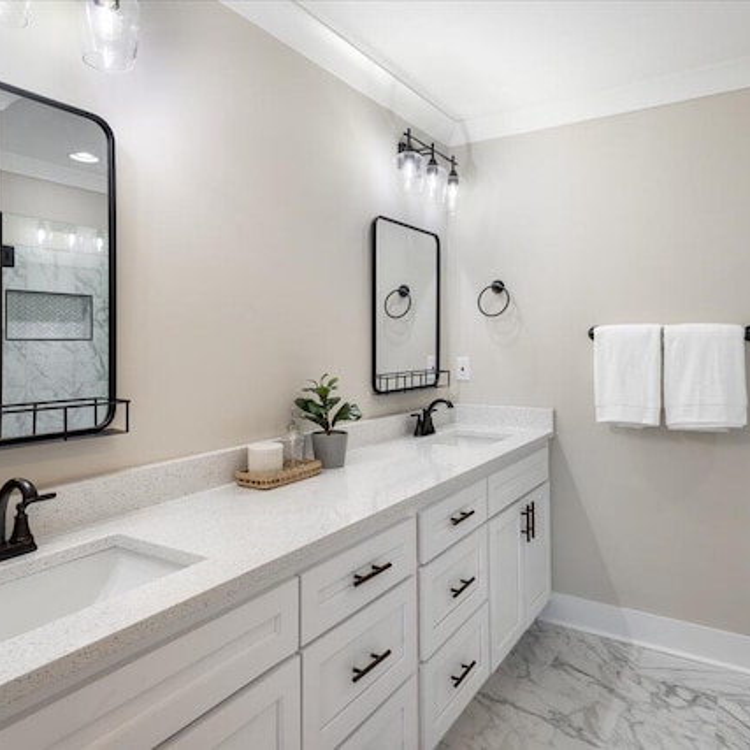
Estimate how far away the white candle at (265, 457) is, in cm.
174.2
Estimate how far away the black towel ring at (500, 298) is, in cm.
285.0
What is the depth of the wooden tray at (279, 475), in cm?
171.4
